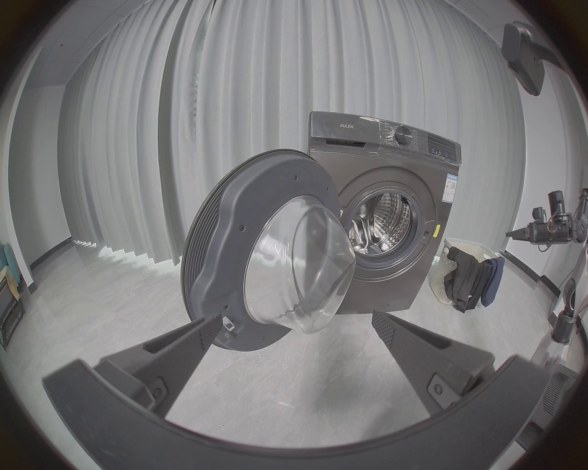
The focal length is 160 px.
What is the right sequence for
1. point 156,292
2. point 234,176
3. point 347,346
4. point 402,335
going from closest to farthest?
1. point 402,335
2. point 234,176
3. point 347,346
4. point 156,292

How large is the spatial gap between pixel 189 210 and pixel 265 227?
1.101 metres

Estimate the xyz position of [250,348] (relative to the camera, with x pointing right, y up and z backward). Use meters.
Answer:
(-0.085, -0.231, -0.273)

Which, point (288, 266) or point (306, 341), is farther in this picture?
point (306, 341)

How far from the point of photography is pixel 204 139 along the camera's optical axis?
0.875 metres

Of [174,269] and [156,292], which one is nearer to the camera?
[156,292]

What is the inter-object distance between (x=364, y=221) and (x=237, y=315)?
0.777 m

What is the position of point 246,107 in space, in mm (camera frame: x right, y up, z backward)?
(-298, 814, -829)

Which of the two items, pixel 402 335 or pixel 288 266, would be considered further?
pixel 288 266

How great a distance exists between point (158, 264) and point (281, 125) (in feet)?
4.525

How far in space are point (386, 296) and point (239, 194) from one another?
0.763 m

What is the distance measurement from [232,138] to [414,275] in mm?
1273

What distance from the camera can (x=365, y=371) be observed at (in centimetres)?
46.0

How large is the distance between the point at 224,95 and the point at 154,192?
0.814m

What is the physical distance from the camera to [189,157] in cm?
91.7

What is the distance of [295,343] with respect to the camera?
594 mm

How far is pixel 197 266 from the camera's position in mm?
199

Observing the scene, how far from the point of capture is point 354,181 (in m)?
0.478

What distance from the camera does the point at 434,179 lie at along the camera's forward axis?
1.428 feet

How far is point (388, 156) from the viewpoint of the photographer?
1.398 ft

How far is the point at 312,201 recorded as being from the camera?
300 millimetres

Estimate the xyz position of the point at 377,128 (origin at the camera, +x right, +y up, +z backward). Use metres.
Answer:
(0.257, 0.322, -0.397)

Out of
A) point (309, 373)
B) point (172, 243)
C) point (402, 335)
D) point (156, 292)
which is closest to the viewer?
point (402, 335)
